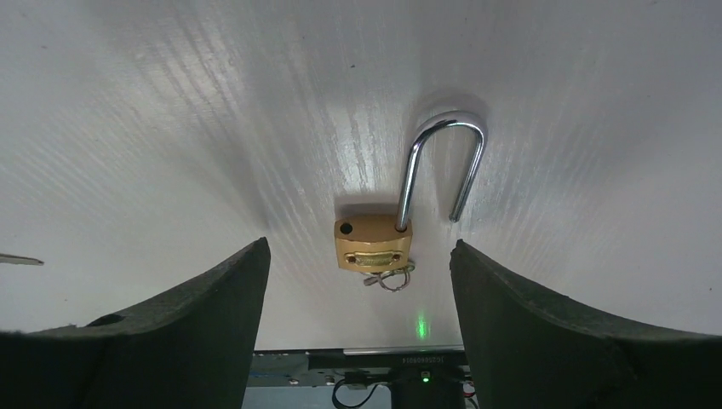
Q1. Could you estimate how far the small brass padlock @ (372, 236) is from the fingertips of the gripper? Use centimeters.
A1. 0.7

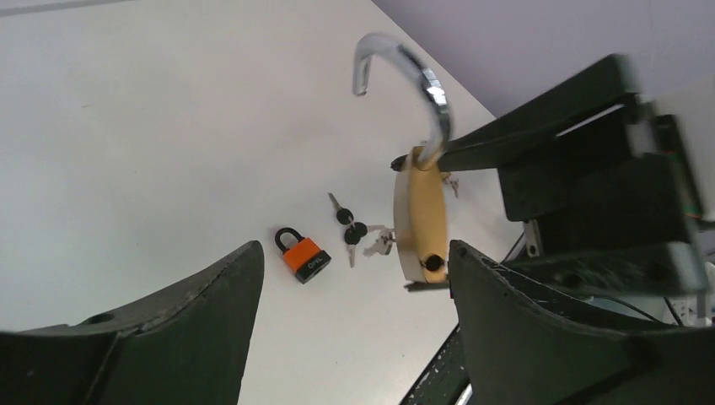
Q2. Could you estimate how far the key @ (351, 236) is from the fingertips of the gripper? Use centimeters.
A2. 34.6

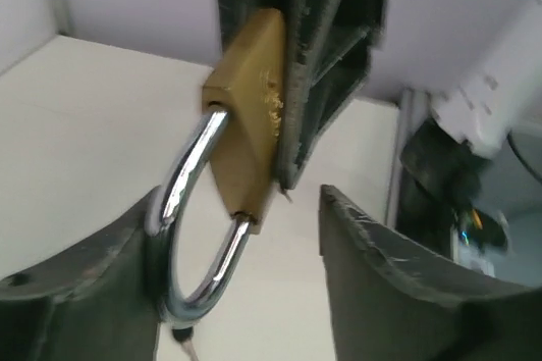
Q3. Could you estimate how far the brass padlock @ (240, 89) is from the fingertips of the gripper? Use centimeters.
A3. 4.0

